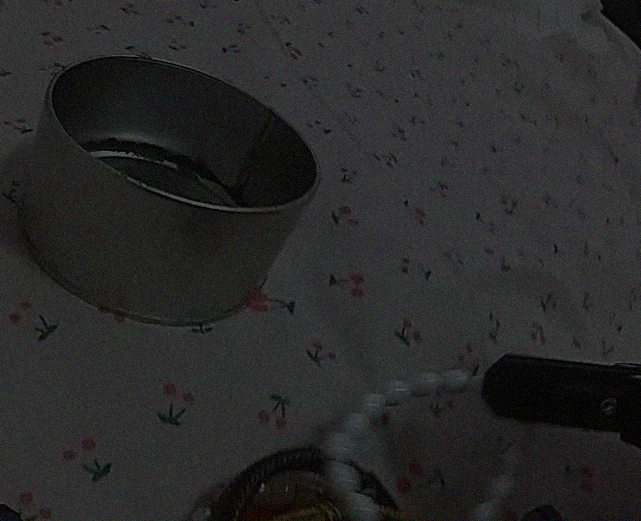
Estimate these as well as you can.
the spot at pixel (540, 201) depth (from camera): 36.5cm.
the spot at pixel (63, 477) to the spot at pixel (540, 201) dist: 32.1cm.
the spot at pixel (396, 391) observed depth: 21.3cm.
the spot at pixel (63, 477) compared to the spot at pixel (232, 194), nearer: The spot at pixel (63, 477).
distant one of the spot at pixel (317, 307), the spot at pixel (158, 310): The spot at pixel (317, 307).
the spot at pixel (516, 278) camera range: 29.2cm.
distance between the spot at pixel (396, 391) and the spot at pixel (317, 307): 4.4cm.
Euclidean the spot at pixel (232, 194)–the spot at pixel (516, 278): 14.5cm.
